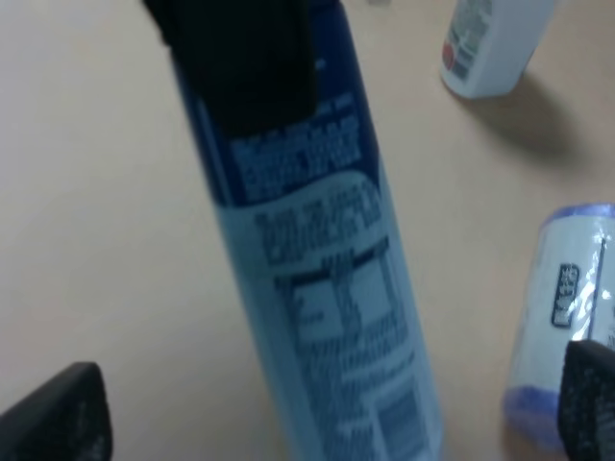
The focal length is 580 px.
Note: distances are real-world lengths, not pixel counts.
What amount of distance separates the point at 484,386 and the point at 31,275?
268mm

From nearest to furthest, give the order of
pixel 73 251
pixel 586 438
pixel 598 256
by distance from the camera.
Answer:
1. pixel 586 438
2. pixel 598 256
3. pixel 73 251

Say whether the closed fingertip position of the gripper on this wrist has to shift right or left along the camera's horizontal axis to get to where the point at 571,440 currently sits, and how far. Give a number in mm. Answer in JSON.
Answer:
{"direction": "right", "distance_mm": 52}

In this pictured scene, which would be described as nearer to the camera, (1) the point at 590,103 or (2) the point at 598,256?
(2) the point at 598,256

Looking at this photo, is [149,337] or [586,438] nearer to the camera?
[586,438]

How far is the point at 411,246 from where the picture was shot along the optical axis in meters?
0.373

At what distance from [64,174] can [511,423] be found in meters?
0.299

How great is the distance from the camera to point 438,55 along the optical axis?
1.453 feet

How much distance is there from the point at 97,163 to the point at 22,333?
11.2cm

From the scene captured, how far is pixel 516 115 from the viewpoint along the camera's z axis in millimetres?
421

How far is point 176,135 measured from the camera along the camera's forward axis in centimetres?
38.3

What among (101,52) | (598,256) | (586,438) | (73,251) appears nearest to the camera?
(586,438)

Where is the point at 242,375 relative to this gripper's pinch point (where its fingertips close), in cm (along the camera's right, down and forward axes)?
(-3.9, 4.8, 19.9)

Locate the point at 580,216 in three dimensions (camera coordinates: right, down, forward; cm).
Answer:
(14.0, -0.8, 30.6)

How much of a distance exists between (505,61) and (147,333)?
10.95 inches

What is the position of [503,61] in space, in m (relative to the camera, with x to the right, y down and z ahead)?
(0.125, -0.110, 0.381)

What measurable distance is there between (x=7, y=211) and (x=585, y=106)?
1.303ft

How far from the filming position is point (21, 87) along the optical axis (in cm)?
40.0

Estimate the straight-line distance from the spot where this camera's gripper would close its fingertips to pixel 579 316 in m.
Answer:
0.206

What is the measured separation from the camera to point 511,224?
1.251 feet

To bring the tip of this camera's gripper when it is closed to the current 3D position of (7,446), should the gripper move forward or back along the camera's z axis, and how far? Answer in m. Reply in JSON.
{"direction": "back", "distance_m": 0.032}

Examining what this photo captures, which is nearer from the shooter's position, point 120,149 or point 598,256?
point 598,256

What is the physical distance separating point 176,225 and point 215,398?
0.347 feet

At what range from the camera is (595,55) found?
44.9 centimetres

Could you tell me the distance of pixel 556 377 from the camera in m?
0.272

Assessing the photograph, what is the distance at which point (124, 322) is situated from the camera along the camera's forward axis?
32.7 cm

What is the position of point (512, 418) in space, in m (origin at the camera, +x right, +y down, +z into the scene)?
(0.104, 0.096, 0.303)
